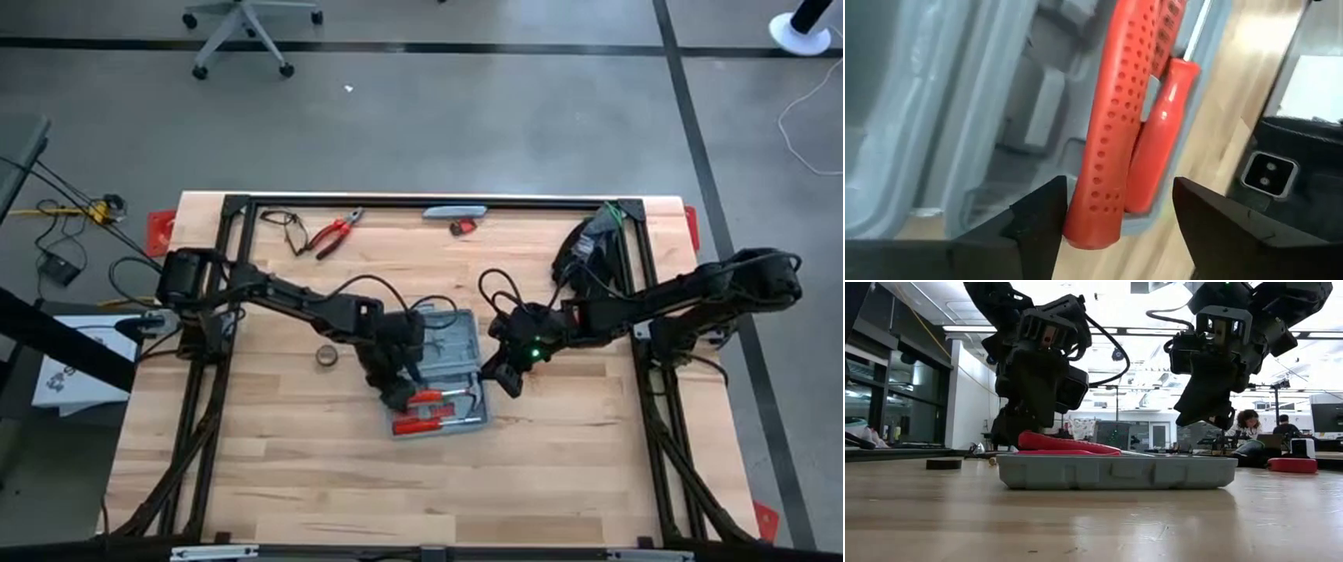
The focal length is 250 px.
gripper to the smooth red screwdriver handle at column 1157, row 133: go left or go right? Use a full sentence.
Measured against the claw, the smooth red screwdriver handle at column 1157, row 133 lies right.
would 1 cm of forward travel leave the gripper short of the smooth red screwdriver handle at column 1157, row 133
Yes
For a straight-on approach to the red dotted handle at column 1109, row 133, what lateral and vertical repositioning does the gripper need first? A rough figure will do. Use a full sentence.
Relative to where the gripper currently aims, the red dotted handle at column 1109, row 133 lies 1 cm left and 3 cm up.
